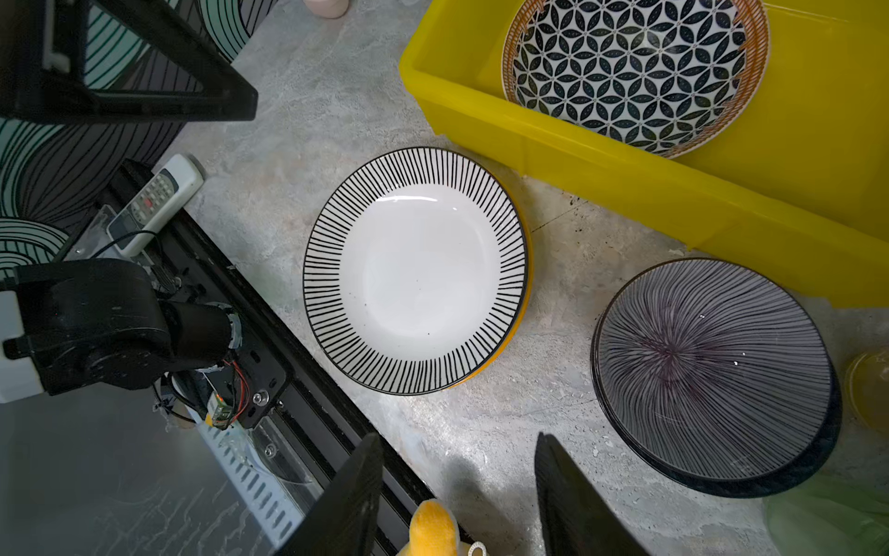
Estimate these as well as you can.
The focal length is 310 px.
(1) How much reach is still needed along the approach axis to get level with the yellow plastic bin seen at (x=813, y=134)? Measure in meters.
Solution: 0.208m
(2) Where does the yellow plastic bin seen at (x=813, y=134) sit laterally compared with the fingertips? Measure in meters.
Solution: right 0.291m
